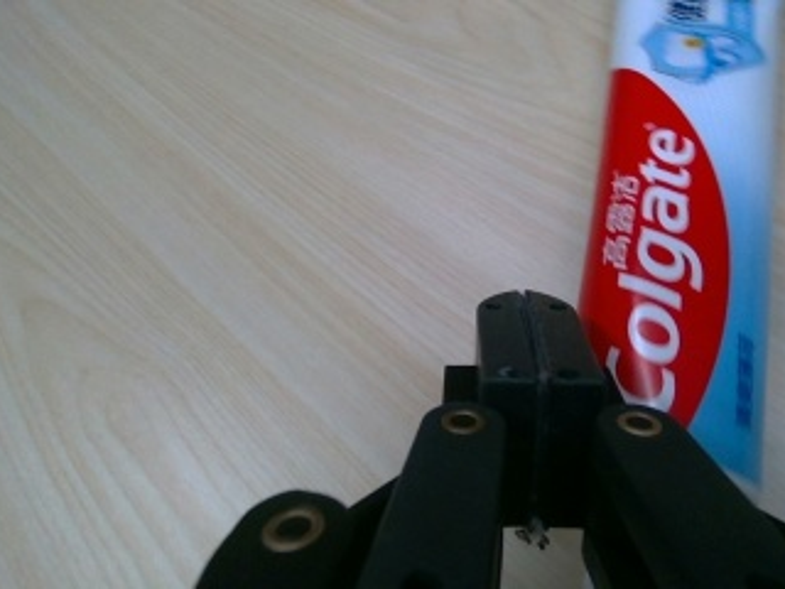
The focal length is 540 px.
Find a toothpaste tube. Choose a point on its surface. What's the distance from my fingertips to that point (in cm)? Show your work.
Where the fingertips would meet: pixel (509, 325), depth ≈ 11.2 cm
Toothpaste tube: pixel (673, 307), depth ≈ 11.6 cm
Ahead = object depth - fingertip depth = 11.6 - 11.2 = 0.4 cm
Right of the fingertips ≈ 3.6 cm
Down from the fingertips ≈ -0.4 cm
Straight-line distance = √(ahead² + right² + down²) = √(0.4² + 3.6² + (-0.4)²) = 3.6 cm
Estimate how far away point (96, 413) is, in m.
0.146
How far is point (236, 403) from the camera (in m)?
0.142
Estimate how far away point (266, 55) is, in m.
0.204
